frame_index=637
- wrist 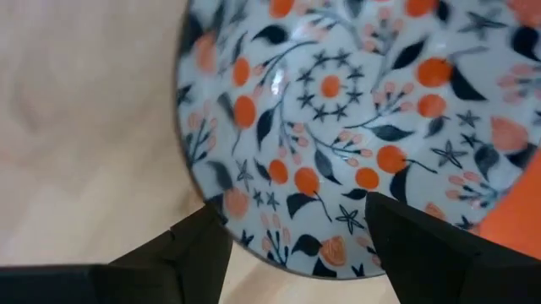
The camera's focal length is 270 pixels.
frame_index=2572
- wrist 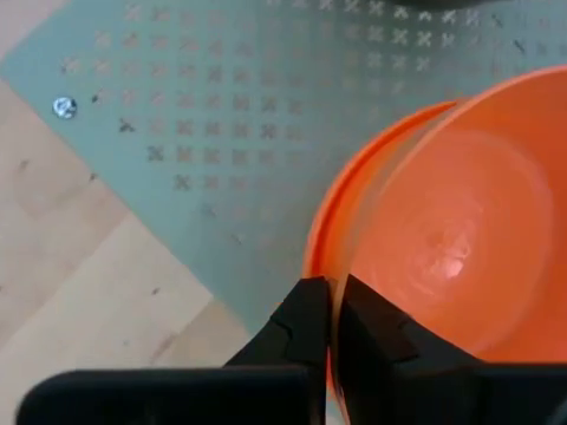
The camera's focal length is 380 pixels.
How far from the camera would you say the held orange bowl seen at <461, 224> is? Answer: Approx. 14 cm.
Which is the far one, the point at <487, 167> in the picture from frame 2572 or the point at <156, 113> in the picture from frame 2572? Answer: The point at <156, 113> in the picture from frame 2572.
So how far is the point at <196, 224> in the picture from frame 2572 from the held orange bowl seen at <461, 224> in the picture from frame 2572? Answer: Approx. 21 cm.
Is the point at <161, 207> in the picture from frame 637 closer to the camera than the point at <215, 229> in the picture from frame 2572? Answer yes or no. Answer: Yes.
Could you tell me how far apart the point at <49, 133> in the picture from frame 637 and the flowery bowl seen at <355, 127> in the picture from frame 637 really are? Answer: Approx. 14 cm.
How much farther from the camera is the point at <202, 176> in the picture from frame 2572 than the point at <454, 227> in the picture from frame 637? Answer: 23 cm.
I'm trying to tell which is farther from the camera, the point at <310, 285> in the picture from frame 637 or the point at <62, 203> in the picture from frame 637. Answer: The point at <310, 285> in the picture from frame 637.
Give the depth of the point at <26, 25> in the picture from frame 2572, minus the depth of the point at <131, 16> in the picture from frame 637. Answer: 17 cm.
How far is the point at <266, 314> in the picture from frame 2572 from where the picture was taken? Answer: Approx. 32 cm.
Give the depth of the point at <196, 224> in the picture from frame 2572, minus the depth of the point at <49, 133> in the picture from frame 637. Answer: 18 cm.
